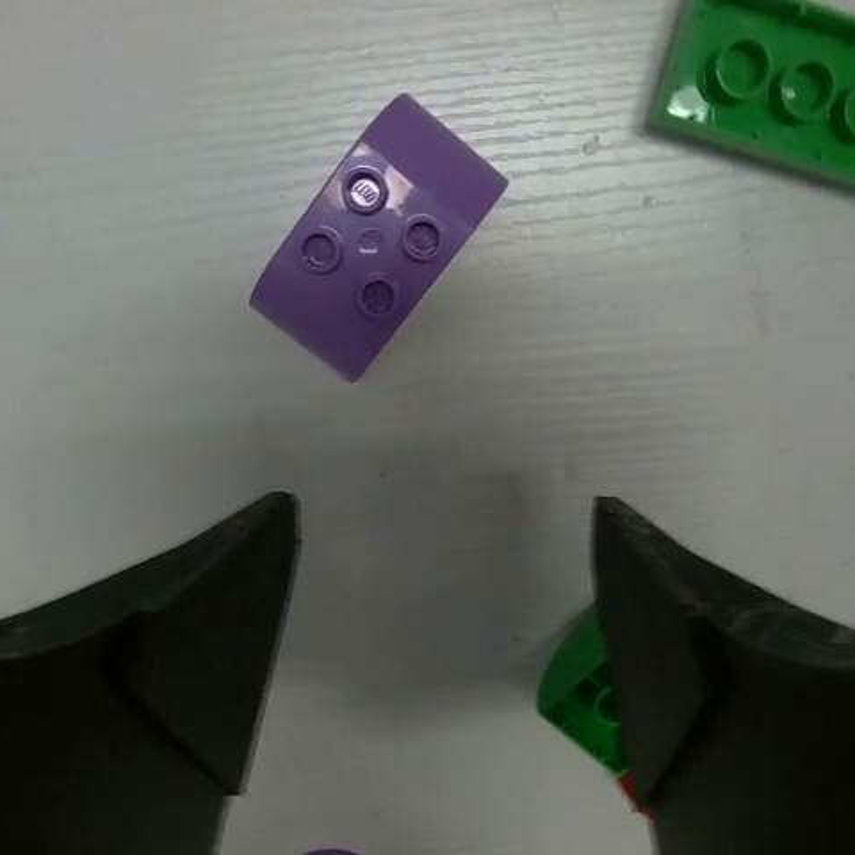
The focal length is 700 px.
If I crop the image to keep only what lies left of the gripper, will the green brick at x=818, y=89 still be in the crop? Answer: no
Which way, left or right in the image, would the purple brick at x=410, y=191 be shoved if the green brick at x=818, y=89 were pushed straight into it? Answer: left
